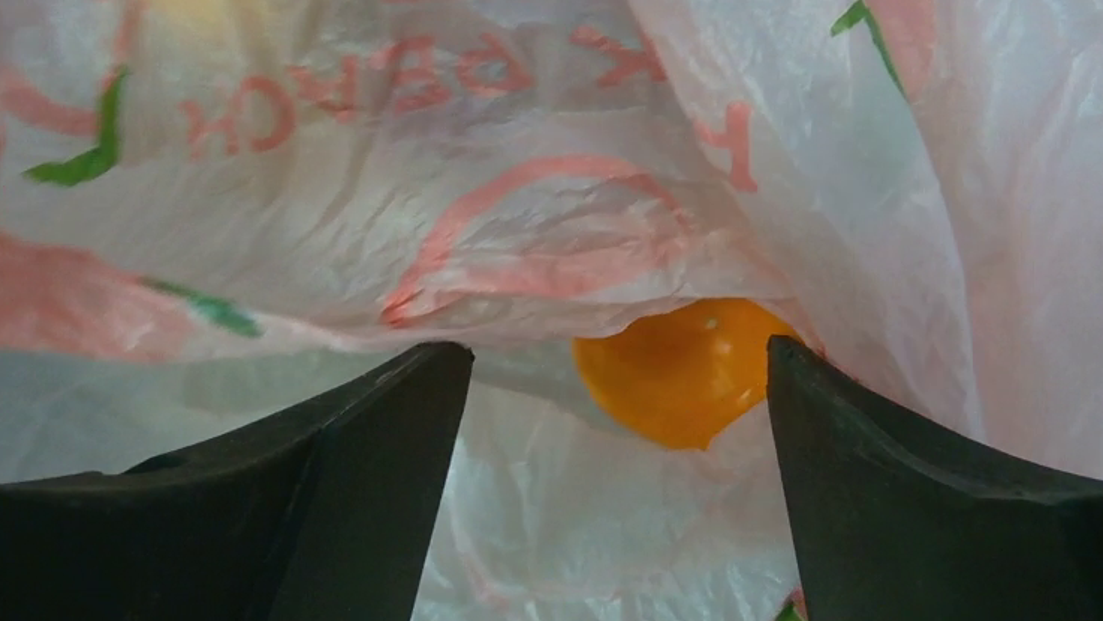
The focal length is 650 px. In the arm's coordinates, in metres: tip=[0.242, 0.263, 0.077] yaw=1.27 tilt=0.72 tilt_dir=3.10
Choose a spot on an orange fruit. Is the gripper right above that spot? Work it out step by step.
Orange fruit: pixel (671, 373)
Going straight down, the gripper lands at: (636, 321)
Error right in the image ≈ 0.010 m
Error up in the image ≈ -0.014 m
Image right, in the arm's axes = (cos(yaw), sin(yaw)) = (cos(1.27), sin(1.27)) = (0.296, 0.955)
Image up, in the arm's axes = (-sin(yaw), cos(yaw)) = (-0.955, 0.296)
Move = error right × image right + error up × image up = 0.010 × (0.296, 0.955) + (-0.014) × (-0.955, 0.296) = (0.016, 0.005) m
Target = tip + move = (0.242, 0.263) + (0.016, 0.005) = (0.258, 0.268) m
Length of the move = √(0.016² + 0.005²) = 0.017 m
Lined up (within 0.02 m)? 0.017 < 0.02, so yes
